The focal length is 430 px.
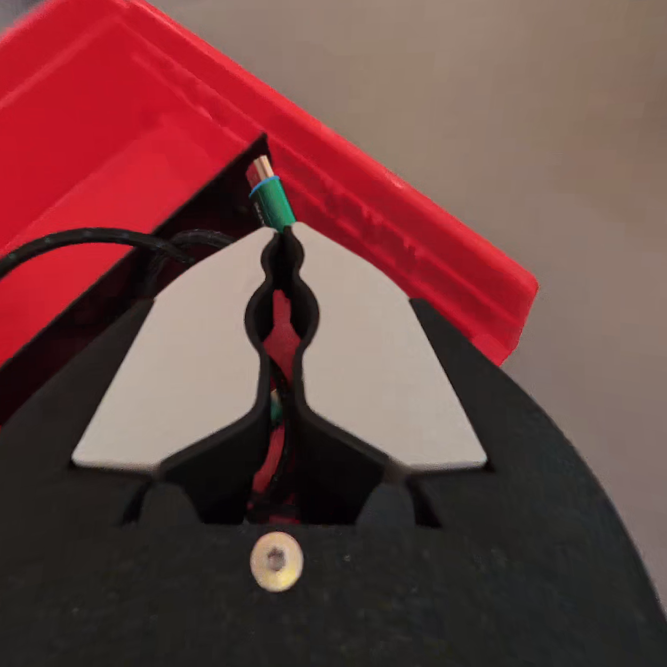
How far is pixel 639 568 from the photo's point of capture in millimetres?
62

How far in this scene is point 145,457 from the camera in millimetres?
65

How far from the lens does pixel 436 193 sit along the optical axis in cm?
27.4

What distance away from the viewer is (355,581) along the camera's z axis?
5.3 cm

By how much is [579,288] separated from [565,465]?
0.218 m

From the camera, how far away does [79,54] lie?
0.718 feet

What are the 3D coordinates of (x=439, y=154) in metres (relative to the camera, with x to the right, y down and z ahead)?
(0.069, -0.122, 0.280)

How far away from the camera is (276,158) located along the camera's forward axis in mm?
207

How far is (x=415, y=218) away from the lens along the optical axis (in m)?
0.167

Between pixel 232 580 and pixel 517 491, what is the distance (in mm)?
40

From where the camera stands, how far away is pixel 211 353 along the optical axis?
0.081m

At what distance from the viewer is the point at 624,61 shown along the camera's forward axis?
0.288 metres

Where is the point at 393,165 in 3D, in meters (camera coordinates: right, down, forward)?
(0.039, -0.115, 0.280)

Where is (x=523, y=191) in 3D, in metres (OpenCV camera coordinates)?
(0.116, -0.091, 0.272)

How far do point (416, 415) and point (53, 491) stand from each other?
55 millimetres
